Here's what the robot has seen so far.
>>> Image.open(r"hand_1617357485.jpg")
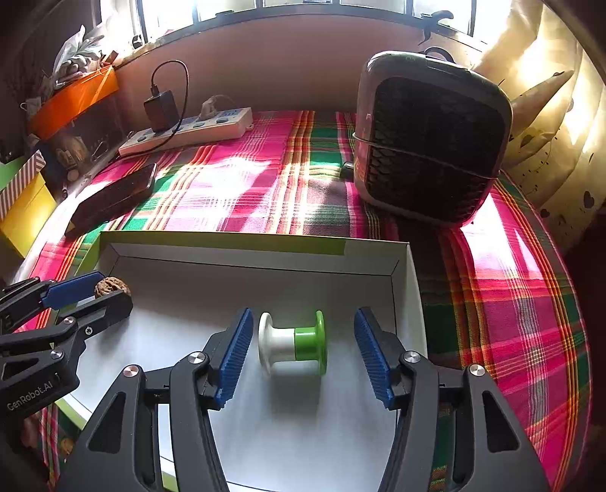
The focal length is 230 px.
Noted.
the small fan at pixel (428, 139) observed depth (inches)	5
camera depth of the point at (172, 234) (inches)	6
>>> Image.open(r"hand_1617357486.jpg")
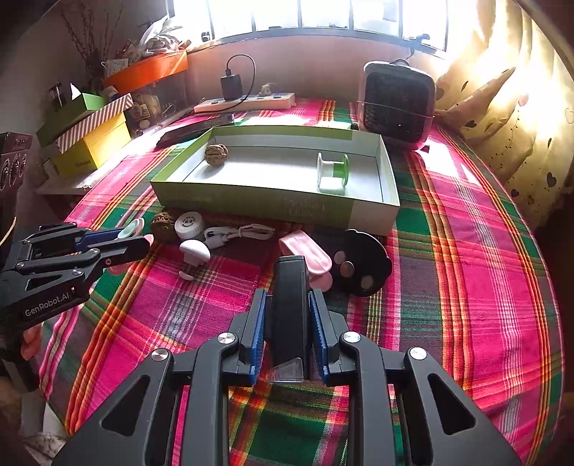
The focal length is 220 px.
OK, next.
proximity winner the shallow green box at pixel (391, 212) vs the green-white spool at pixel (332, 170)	shallow green box
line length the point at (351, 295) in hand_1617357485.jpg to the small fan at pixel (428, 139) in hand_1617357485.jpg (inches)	5
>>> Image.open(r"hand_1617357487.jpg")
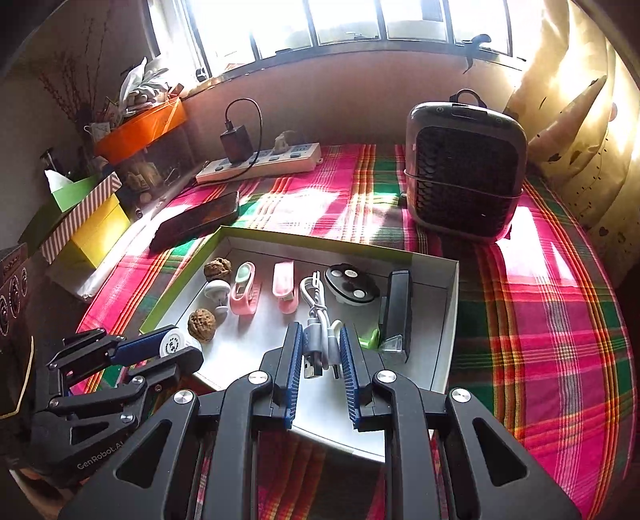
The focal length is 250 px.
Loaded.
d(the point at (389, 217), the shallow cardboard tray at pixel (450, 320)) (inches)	6
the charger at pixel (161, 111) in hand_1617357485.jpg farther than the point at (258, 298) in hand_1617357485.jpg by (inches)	5
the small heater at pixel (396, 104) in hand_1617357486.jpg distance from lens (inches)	9
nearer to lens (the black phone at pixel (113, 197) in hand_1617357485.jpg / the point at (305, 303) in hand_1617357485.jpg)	point at (305, 303) in hand_1617357485.jpg
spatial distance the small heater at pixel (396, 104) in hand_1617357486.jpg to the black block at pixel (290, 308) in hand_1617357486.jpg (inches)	12
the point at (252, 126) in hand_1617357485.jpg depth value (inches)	12
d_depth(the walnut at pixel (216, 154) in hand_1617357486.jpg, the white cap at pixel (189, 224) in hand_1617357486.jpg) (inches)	3
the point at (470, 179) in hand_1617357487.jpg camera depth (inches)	7
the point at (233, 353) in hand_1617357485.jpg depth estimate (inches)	3
